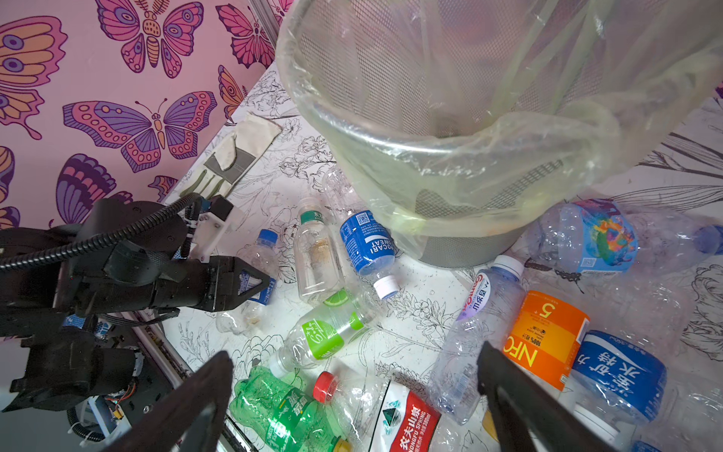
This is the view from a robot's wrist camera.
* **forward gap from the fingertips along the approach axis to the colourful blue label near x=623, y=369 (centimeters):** 9.2
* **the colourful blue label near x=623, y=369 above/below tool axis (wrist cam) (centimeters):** down: 13.0
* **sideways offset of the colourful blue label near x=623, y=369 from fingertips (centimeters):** right: 24.5
